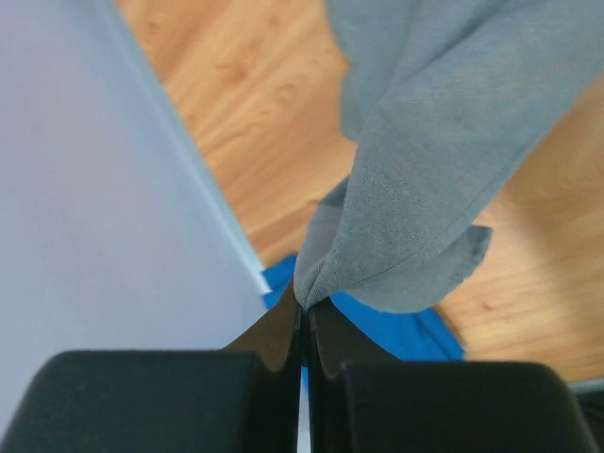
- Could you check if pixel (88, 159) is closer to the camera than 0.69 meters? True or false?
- True.
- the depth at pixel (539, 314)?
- Roughly 0.32 meters.
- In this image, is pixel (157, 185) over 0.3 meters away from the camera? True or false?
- True.
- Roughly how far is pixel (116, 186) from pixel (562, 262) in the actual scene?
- Roughly 0.46 meters.
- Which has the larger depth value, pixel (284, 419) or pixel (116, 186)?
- Pixel (116, 186).
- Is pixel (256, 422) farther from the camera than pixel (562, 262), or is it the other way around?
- Pixel (562, 262).
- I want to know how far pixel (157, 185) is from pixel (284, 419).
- Roughly 0.46 meters.
